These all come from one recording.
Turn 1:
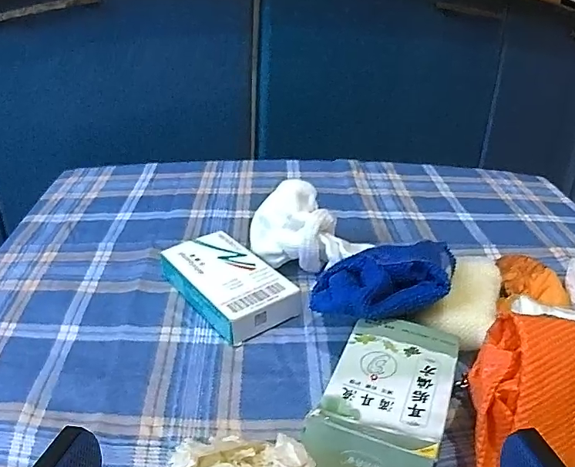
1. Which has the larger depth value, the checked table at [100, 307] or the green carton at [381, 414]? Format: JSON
{"estimate": "checked table"}
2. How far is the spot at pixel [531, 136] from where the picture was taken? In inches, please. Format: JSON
{"estimate_in": 35.9}
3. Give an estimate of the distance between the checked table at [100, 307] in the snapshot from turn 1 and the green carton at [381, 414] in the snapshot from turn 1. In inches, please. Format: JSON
{"estimate_in": 7.6}
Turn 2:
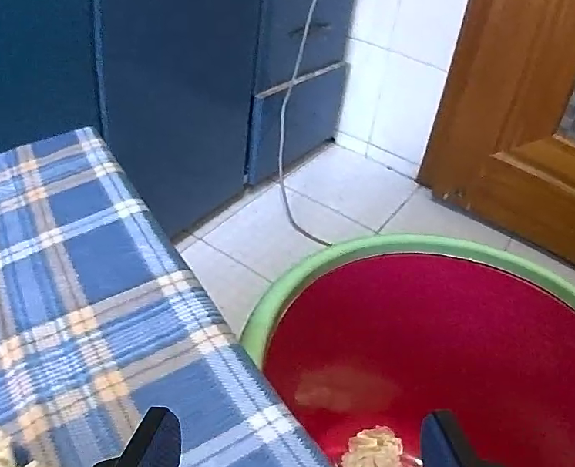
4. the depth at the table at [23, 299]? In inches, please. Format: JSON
{"estimate_in": 8.2}
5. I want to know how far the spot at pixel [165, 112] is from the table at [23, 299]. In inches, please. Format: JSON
{"estimate_in": 25.7}
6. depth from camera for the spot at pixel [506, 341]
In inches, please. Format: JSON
{"estimate_in": 12.7}
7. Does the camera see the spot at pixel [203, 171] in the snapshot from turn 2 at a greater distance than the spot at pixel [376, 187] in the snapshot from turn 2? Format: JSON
{"estimate": false}
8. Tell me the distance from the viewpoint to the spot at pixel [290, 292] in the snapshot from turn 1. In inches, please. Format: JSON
{"estimate_in": 10.8}
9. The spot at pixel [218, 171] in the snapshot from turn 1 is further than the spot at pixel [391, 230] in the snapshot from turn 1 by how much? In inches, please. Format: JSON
{"estimate_in": 4.0}
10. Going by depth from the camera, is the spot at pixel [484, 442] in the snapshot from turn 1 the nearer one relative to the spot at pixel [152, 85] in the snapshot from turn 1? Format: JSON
{"estimate": true}
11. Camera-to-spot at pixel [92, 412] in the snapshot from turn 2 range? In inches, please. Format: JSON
{"estimate_in": 6.7}
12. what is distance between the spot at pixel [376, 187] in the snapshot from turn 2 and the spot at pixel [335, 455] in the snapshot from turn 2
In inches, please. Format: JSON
{"estimate_in": 37.7}
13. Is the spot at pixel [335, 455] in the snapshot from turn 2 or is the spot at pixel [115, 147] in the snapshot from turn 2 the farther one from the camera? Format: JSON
{"estimate": "spot at pixel [115, 147] in the snapshot from turn 2"}
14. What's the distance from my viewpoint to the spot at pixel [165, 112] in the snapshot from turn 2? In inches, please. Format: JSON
{"estimate_in": 31.8}
